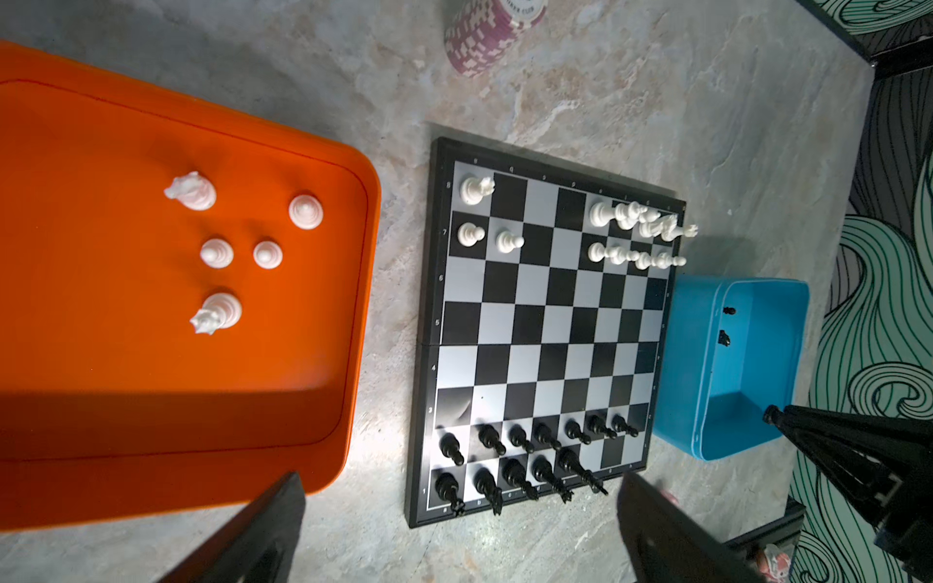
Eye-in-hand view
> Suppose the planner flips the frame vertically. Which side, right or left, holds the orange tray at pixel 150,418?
left
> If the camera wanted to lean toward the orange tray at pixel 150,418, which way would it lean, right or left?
left
